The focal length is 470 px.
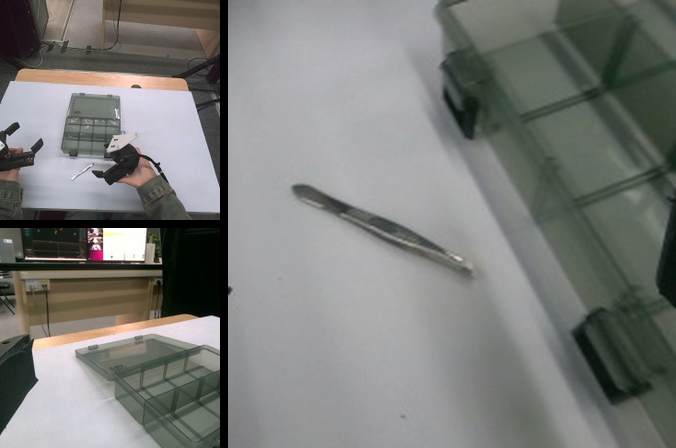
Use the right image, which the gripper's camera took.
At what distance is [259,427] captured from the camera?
159 mm

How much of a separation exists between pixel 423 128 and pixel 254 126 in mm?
82

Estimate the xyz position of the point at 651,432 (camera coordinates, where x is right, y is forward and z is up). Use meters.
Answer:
(0.064, 0.160, -0.067)

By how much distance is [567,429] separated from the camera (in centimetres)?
16.0

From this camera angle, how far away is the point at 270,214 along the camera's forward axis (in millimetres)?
196

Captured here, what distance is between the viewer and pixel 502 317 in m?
0.178

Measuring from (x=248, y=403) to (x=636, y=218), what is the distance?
16.3 cm

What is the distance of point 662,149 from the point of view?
0.668 feet

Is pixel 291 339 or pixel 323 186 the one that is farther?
pixel 323 186

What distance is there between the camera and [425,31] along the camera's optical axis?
247mm

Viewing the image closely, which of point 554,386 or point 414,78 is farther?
point 414,78

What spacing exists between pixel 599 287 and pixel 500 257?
45 mm

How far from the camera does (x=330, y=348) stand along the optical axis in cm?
17.2

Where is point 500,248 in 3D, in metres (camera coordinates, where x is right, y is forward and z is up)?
(0.019, 0.190, -0.010)

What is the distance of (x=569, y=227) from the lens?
160mm

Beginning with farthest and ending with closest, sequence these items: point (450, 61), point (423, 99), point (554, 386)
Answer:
point (423, 99) → point (450, 61) → point (554, 386)

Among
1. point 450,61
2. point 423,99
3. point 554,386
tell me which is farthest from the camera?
point 423,99

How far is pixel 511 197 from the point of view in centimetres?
20.1

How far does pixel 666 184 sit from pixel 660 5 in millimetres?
112

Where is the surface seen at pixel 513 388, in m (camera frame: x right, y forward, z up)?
(0.021, 0.166, -0.057)

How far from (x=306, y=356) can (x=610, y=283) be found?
0.355 ft

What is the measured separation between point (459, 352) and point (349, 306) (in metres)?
0.045
